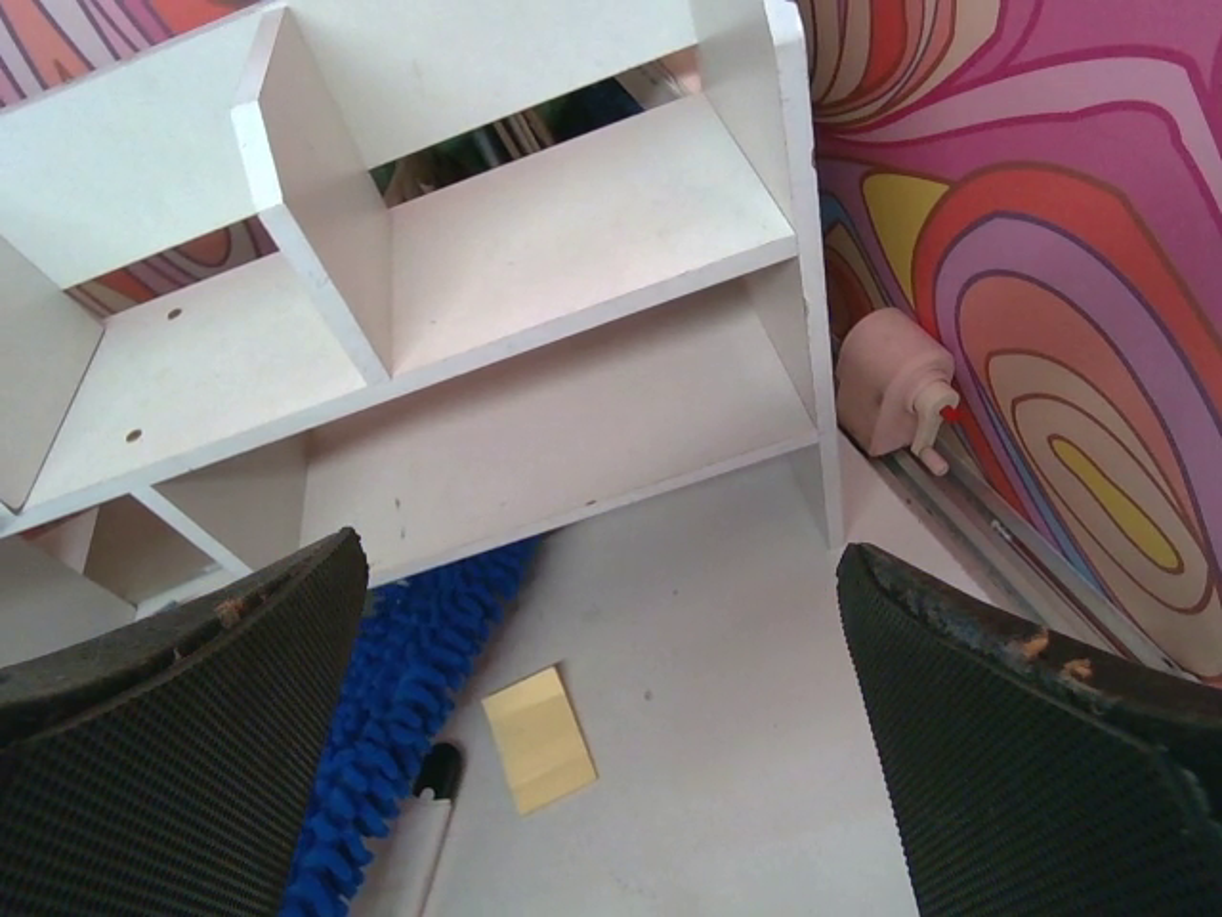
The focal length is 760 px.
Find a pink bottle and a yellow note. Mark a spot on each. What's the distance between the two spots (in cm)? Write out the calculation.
Pink bottle: at (892, 371), depth ~ 49.0 cm
Yellow note: at (545, 759), depth ~ 45.9 cm
Gap in the image plane ~ 32.7 cm
Depth gap = 49.0 - 45.9 = 3.1 cm
Straight-line distance = sqrt(gap in the image plane**2 + depth gap**2) = sqrt(32.7**2 + 3.1**2) = 32.8 cm
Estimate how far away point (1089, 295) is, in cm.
34.9
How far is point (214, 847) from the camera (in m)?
0.094
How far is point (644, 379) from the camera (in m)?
0.461
